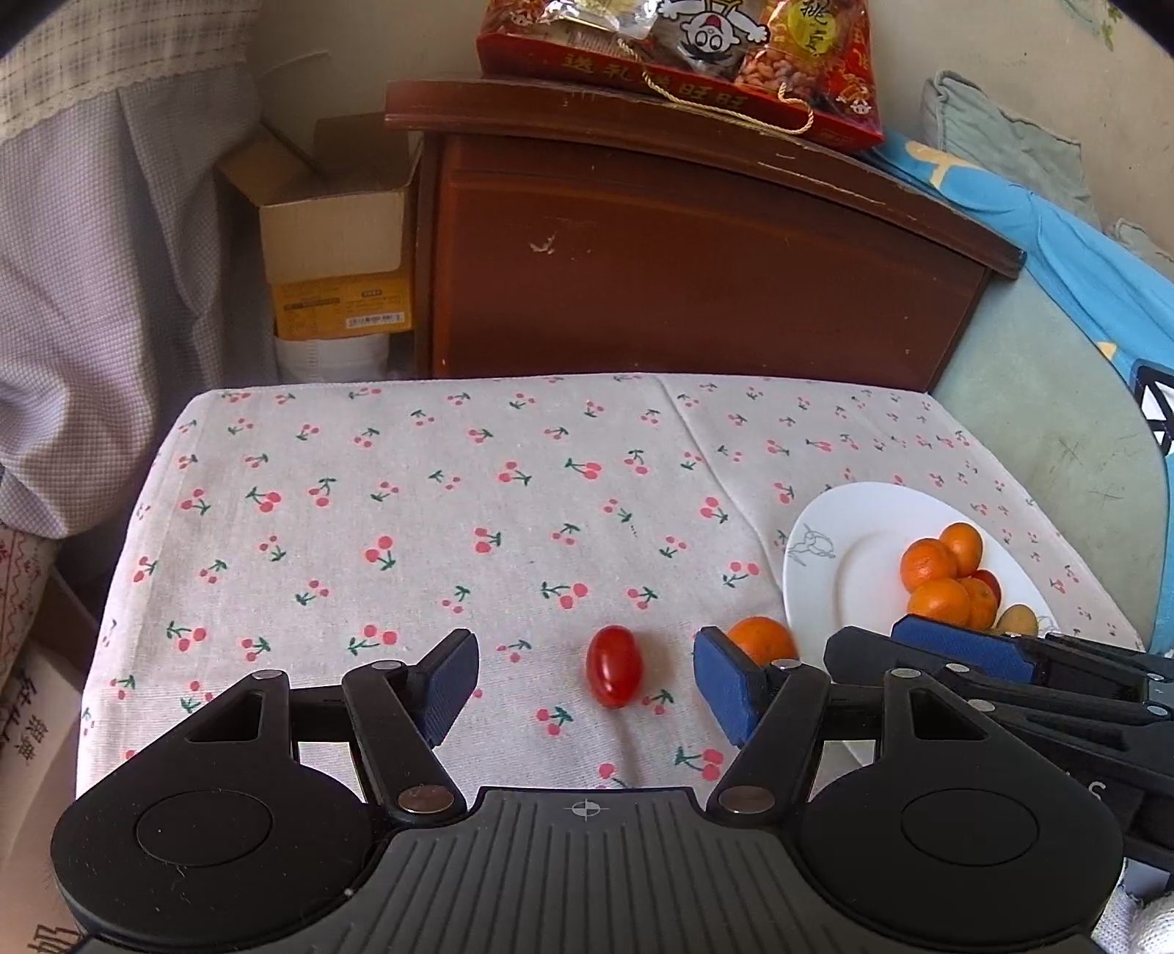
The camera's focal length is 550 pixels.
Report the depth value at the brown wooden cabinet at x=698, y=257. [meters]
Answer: 0.311 m.
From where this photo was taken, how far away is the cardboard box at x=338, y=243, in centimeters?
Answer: 36.4 cm.
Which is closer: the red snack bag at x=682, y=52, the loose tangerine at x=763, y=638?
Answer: The loose tangerine.
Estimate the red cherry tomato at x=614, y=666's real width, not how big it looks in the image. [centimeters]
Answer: 2.0 cm.
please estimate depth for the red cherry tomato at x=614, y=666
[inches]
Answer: 7.1 in.
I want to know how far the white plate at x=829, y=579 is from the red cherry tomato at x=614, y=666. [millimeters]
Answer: 116 mm.
